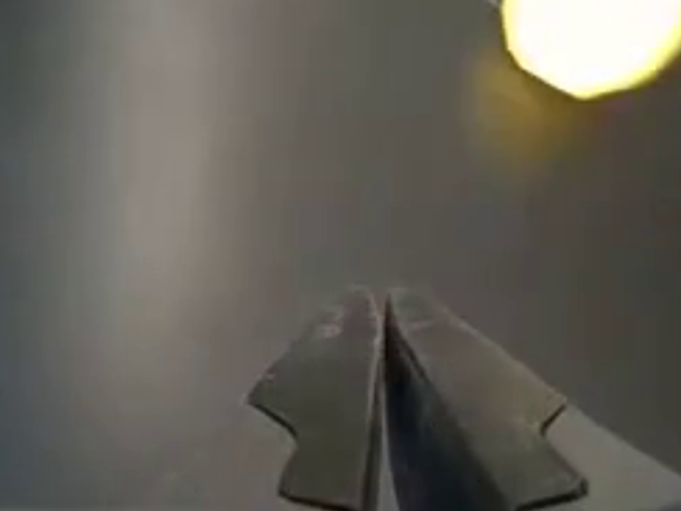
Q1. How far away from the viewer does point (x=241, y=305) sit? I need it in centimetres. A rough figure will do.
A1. 27 cm or so.

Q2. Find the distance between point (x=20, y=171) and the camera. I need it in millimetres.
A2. It's 261 mm away.

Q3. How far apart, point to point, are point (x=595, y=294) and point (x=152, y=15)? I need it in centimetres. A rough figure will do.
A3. Looks like 17 cm.

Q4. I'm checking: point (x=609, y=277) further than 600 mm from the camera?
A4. no

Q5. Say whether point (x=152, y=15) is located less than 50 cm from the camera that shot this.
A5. yes

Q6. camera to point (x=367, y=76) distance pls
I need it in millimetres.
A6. The depth is 299 mm.

